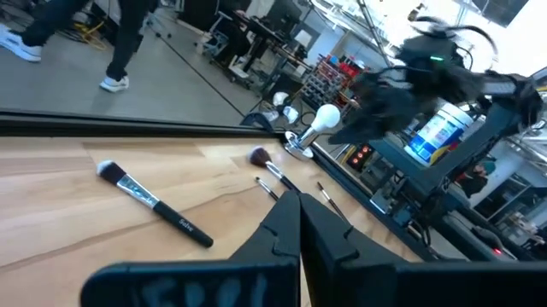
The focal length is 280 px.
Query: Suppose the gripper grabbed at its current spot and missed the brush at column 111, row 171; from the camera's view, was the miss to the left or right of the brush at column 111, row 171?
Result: Right.
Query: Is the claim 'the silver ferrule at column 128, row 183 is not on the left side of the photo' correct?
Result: No.
